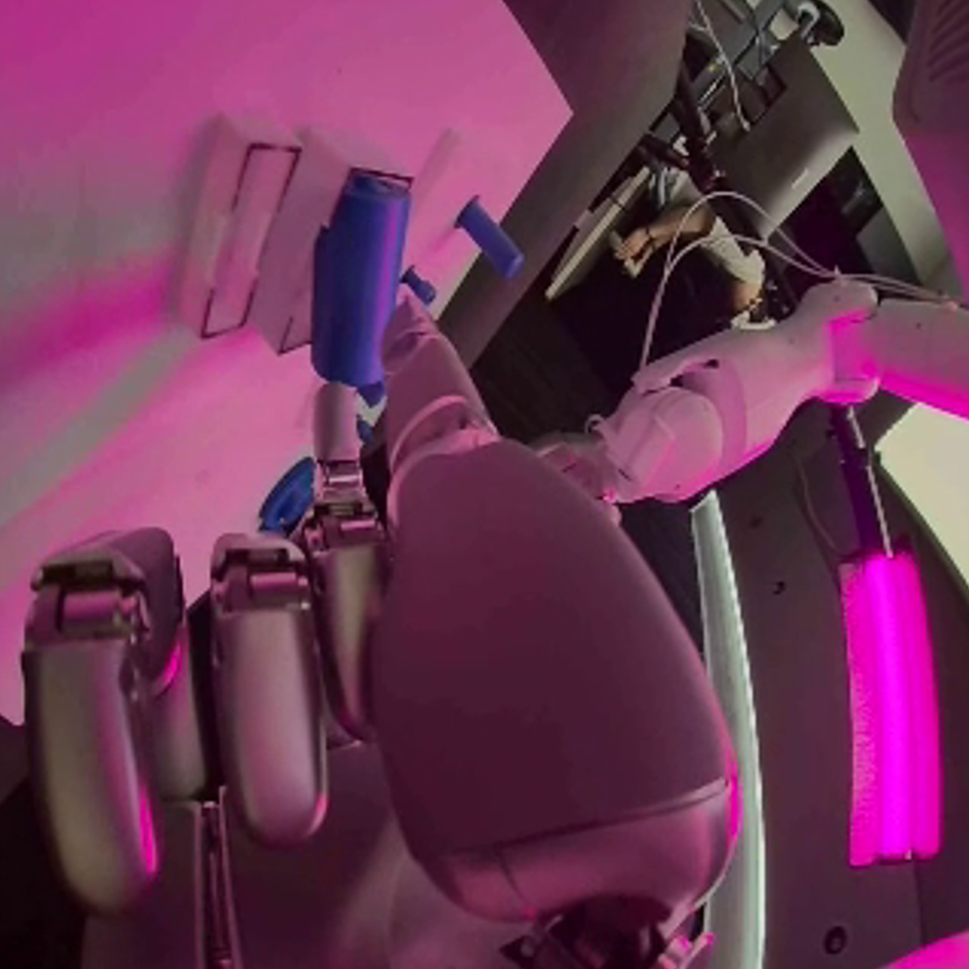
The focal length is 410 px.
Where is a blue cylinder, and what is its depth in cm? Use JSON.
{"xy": [361, 257], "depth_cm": 12.6}
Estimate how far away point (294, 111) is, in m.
0.096
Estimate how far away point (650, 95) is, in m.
0.370
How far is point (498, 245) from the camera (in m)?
0.215
